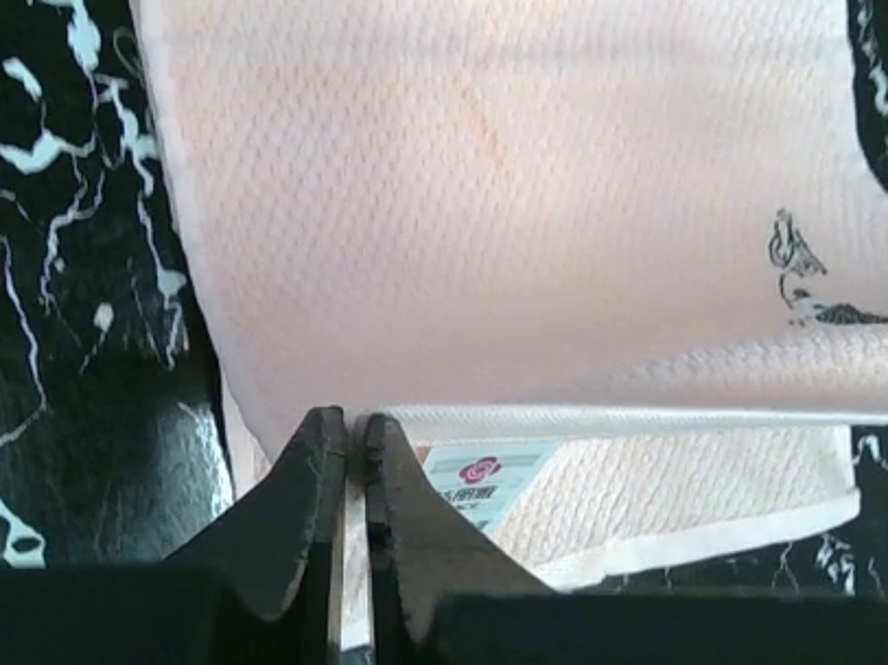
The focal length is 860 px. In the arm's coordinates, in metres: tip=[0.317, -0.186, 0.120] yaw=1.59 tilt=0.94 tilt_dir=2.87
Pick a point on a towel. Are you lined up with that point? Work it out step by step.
Towel: at (519, 180)
Spot straight below the gripper: (235, 404)
Gap right in the image ~ 0.090 m
Gap up in the image ~ 0.070 m
Image right, in the arm's axes = (cos(yaw), sin(yaw)) = (cos(1.59), sin(1.59)) = (-0.019, 1.000)
Image up, in the arm's axes = (-sin(yaw), cos(yaw)) = (-1.000, -0.019)
Move = gap right * image right + gap up * image up = 0.090 * (-0.019, 1.000) + 0.070 * (-1.000, -0.019) = (-0.072, 0.089) m
New position = tip + move = (0.317, -0.186) + (-0.072, 0.089) = (0.245, -0.097) m
Length of the move = sqrt((-0.072)**2 + 0.089**2) = 0.114 m
Lined up (within 0.02 m)? 0.114 >= 0.02, so no
